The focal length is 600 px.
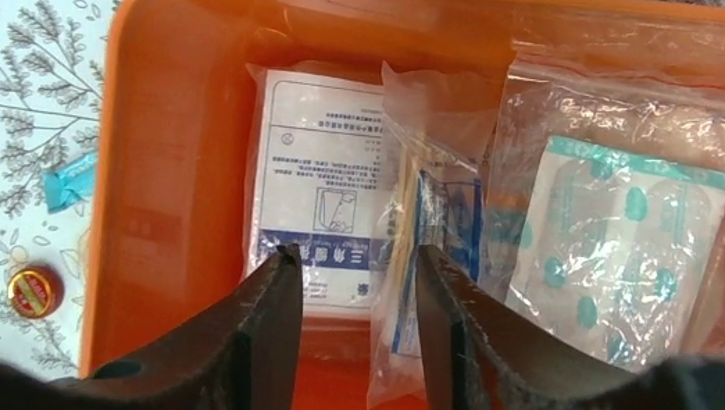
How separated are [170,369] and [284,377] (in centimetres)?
4.4

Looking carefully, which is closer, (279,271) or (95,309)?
(279,271)

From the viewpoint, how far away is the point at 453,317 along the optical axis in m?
0.098

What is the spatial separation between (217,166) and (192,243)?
3.0 cm

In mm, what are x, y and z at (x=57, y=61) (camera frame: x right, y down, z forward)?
(-149, -70, 289)

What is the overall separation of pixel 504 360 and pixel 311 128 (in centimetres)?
17.1

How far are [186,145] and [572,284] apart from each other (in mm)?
148

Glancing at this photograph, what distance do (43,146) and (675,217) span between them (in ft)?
0.928

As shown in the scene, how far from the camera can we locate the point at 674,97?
0.207 m

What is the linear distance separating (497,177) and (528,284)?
0.043m

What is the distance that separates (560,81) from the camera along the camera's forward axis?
0.211 metres

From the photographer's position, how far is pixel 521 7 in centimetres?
14.7

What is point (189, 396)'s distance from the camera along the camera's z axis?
0.061 m

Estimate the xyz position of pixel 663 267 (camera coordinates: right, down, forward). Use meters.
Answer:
(0.109, 0.023, 0.218)

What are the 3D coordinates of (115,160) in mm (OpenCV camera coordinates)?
(-65, -12, 158)

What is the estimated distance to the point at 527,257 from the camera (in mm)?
229

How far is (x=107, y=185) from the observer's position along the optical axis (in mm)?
156

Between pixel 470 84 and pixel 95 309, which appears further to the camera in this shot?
pixel 470 84

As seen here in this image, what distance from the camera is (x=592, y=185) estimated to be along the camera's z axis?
0.716 ft

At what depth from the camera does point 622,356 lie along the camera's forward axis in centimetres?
22.7

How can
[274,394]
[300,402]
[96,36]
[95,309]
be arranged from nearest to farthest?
[274,394] → [95,309] → [300,402] → [96,36]

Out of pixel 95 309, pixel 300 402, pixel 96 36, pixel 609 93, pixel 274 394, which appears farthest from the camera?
pixel 96 36

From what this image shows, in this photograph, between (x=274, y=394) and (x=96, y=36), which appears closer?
(x=274, y=394)
